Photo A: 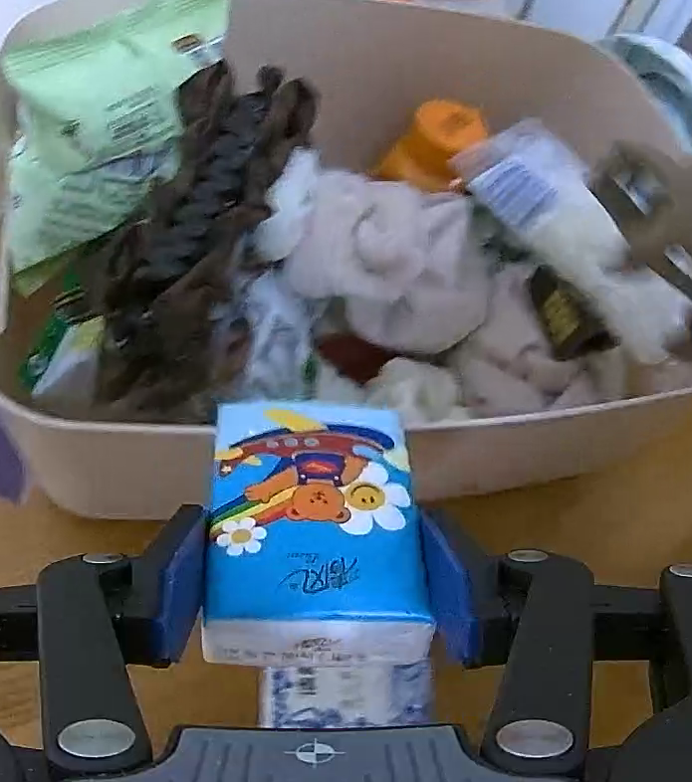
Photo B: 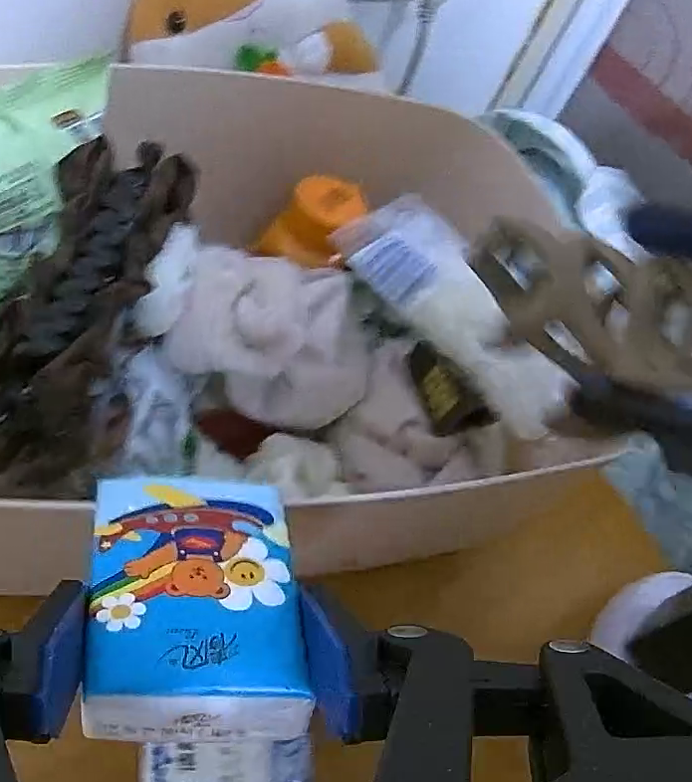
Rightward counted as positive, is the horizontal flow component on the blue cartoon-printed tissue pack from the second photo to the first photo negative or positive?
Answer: positive
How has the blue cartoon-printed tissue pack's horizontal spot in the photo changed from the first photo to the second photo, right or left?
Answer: left
